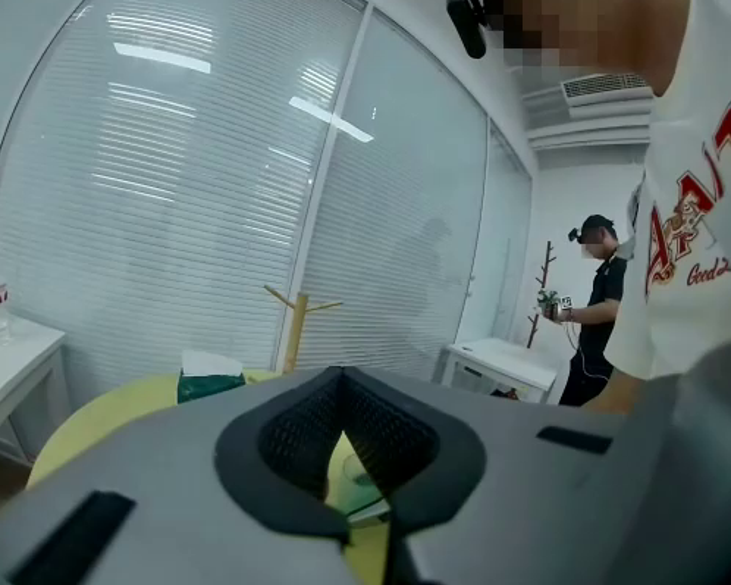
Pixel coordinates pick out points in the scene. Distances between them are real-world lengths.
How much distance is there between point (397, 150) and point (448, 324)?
99.0 centimetres

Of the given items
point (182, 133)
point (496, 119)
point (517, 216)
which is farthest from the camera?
point (517, 216)

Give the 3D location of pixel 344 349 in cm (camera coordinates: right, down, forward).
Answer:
(-8.4, 23.3, 90.4)

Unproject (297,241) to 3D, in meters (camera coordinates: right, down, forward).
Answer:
(-0.225, -0.166, 0.694)

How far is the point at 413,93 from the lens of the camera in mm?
815

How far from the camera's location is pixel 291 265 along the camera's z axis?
702 mm

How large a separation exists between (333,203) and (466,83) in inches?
50.97

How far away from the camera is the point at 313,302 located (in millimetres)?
775

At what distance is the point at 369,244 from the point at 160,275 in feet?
2.365

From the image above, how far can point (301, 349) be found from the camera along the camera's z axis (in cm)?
79.2

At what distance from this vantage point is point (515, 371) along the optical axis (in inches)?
41.33

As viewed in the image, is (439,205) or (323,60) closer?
(323,60)

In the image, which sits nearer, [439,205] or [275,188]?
[275,188]

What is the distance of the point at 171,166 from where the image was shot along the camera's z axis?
16.21 inches

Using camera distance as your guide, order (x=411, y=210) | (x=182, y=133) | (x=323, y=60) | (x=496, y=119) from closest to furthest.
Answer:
(x=182, y=133), (x=323, y=60), (x=411, y=210), (x=496, y=119)

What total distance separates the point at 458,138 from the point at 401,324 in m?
1.086

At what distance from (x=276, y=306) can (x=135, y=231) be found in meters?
0.486

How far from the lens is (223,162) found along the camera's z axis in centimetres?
49.6

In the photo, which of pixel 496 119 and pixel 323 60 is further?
pixel 496 119

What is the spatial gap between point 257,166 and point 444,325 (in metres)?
1.213

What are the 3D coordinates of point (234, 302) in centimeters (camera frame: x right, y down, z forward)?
(-40.6, 3.9, 62.2)

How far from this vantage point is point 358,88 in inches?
26.19

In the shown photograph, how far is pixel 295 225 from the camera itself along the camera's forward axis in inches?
26.70
